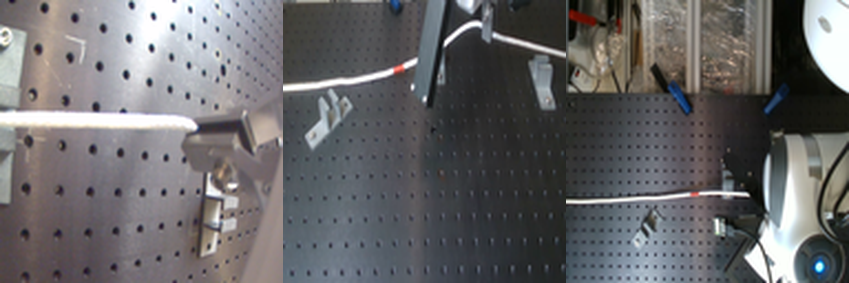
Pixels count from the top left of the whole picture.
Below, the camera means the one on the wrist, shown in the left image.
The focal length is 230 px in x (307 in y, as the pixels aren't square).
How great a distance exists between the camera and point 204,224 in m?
0.249

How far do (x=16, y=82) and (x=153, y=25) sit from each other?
130 mm

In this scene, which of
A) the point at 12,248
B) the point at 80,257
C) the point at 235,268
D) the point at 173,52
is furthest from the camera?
the point at 235,268

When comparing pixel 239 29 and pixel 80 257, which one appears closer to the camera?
pixel 80 257

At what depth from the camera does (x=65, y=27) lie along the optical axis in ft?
0.526

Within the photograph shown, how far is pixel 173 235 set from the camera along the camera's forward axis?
0.747 ft

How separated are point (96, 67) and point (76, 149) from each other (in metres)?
0.056

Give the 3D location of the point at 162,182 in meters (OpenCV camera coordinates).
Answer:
(0.018, 0.028, 0.218)

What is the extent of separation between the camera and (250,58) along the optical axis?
1.058 ft

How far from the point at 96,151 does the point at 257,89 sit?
27.4cm

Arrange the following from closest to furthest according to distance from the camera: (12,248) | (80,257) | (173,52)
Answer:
1. (12,248)
2. (80,257)
3. (173,52)

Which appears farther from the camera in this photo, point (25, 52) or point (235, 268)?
point (235, 268)

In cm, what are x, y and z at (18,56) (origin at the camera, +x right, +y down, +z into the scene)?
(-8.4, -4.4, 13.8)

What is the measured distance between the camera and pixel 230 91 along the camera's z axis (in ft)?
0.939

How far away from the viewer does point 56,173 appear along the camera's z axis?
0.523ft

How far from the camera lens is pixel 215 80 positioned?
10.76 inches

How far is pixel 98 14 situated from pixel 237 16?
22.3cm

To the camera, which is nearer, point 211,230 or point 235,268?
point 211,230

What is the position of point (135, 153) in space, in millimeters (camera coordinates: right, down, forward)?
(-7, 7, 200)

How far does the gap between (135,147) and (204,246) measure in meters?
0.128

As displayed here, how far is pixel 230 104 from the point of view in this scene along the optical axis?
11.25 inches

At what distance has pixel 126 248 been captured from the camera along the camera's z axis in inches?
7.69

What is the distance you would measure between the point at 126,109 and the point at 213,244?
16.4 centimetres
